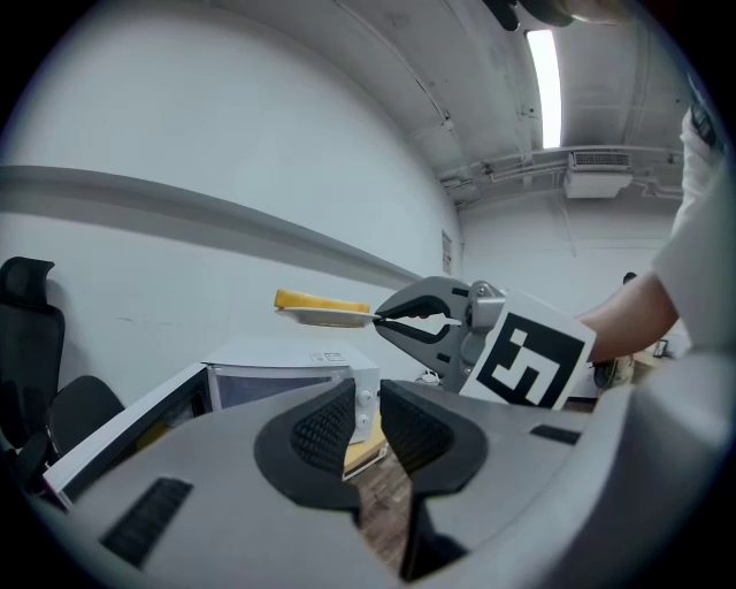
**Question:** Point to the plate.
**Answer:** (328, 319)

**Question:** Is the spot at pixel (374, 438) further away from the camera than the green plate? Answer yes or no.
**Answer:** I don't see a green plate.

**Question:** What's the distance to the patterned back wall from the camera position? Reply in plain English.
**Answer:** I don't see the patterned back wall anywhere in the frame.

